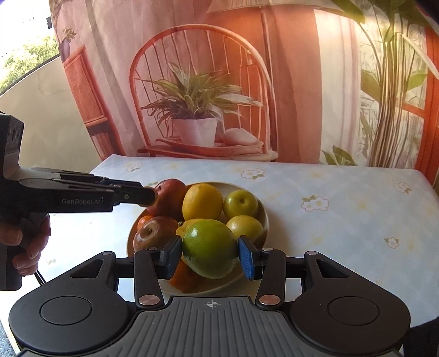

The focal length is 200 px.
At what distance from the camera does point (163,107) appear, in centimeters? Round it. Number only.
54
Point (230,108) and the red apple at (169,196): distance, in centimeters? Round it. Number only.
29
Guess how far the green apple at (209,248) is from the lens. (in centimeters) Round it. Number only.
13
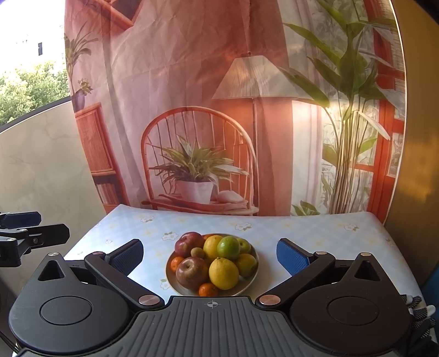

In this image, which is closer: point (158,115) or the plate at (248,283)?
plate at (248,283)
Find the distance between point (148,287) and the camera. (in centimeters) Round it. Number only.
40
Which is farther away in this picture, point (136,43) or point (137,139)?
point (137,139)
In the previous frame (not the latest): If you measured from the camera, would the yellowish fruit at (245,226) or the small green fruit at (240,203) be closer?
yellowish fruit
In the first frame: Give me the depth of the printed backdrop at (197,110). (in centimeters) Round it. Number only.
50
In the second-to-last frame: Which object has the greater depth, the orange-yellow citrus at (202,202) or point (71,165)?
point (71,165)
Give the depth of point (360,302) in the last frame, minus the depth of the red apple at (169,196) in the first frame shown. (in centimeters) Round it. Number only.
-24
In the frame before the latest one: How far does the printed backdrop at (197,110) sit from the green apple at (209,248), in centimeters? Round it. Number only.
45
